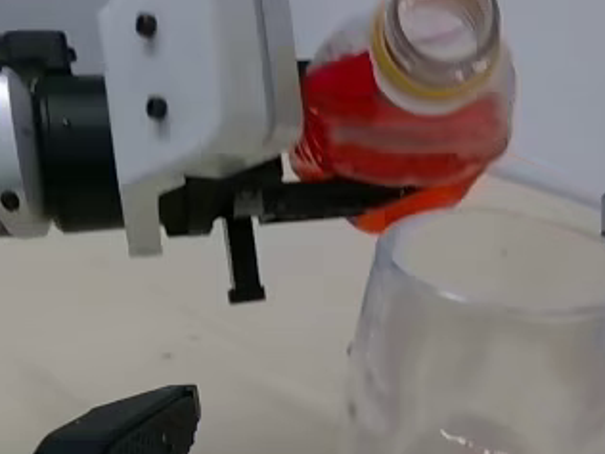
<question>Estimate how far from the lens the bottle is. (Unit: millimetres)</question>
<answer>Roughly 174 mm.</answer>
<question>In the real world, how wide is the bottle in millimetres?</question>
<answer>Roughly 59 mm.</answer>
